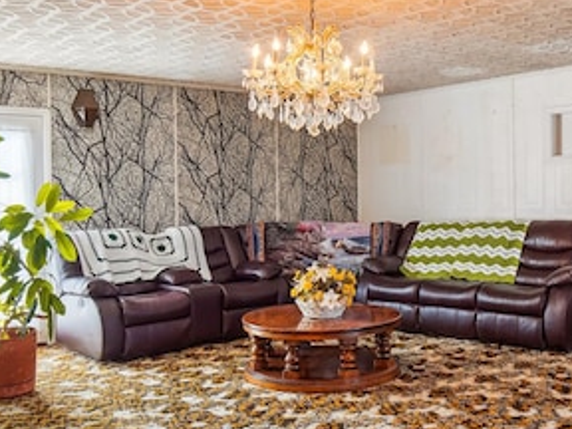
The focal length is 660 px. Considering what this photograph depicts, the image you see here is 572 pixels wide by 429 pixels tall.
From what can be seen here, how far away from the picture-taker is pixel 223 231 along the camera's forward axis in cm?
658

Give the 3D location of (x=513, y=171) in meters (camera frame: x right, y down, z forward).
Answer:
(2.27, -0.43, 6.35)

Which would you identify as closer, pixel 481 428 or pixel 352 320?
pixel 481 428

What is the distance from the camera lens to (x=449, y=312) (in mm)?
5464

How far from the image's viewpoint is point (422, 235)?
657 cm

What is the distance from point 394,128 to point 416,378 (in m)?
3.85

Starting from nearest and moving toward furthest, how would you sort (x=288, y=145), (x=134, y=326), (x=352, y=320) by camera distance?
(x=352, y=320)
(x=134, y=326)
(x=288, y=145)

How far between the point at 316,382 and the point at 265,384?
1.15 feet

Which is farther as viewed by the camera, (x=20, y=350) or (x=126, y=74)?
(x=126, y=74)

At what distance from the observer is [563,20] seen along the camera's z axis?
4.23 metres

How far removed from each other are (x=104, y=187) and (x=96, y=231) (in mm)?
587

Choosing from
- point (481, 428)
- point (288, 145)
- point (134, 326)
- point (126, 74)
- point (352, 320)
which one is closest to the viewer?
point (481, 428)

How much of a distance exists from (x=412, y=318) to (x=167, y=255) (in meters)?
2.26

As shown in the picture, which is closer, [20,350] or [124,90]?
[20,350]

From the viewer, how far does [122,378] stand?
185 inches

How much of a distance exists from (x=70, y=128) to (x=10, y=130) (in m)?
0.48

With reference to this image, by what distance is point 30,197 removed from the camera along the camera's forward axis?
6016mm

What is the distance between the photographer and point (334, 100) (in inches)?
145

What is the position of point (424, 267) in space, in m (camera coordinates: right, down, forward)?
(1.34, 0.51, 6.26)

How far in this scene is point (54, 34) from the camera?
4.75 metres

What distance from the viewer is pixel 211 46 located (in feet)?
16.6

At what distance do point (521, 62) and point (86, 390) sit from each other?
4.34 metres

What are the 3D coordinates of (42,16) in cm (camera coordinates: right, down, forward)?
(-150, -124, 430)
